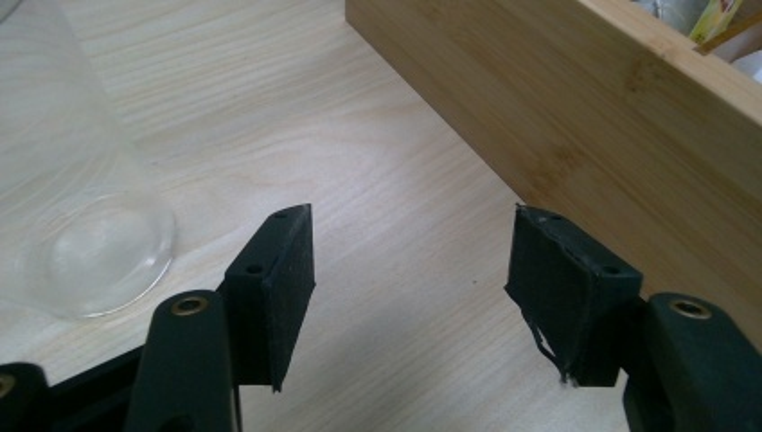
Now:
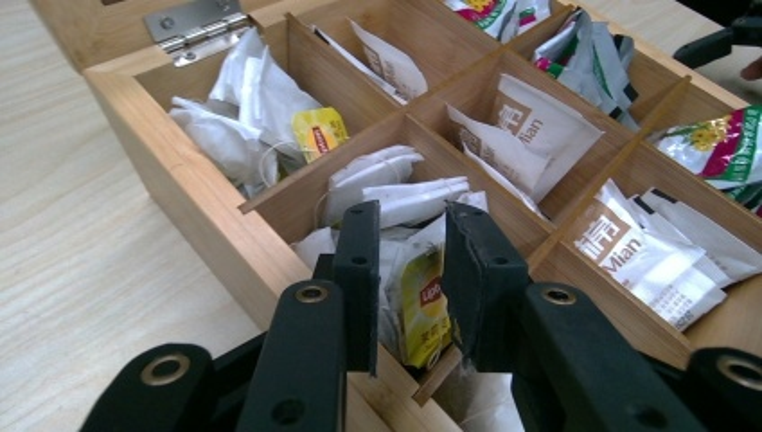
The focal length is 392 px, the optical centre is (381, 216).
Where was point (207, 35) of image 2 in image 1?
out of view
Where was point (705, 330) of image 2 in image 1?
out of view
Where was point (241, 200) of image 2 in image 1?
out of view
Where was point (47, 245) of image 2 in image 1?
[266, 43]
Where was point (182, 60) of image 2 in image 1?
out of view
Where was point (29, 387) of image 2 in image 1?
[261, 132]
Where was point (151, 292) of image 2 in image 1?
[352, 85]
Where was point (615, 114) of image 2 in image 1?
out of view
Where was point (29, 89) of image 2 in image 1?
out of view
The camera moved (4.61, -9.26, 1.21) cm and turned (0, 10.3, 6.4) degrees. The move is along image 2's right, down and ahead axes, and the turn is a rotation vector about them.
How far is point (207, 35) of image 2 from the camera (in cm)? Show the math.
Same point in image 1: out of view, so can't triangulate
Depth ≈ 15.4 cm
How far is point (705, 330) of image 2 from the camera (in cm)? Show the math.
Same point in image 1: out of view, so can't triangulate
Depth ≈ 15.2 cm
